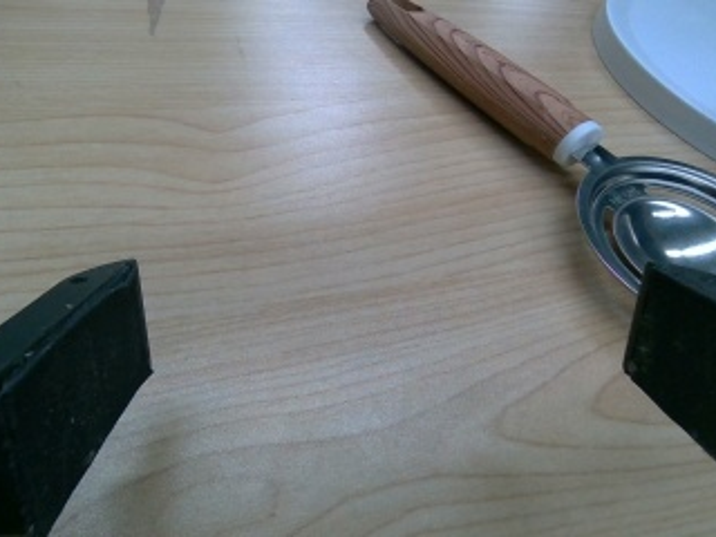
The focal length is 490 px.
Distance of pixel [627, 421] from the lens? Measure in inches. Looks like 4.9 in.
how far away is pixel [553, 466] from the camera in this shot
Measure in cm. 11.4 cm.
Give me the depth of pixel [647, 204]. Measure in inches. Maybe 6.3 in.
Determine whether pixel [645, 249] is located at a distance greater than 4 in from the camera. yes
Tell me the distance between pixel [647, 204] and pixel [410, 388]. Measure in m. About 0.103 m, straight-line.
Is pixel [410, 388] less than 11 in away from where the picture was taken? yes
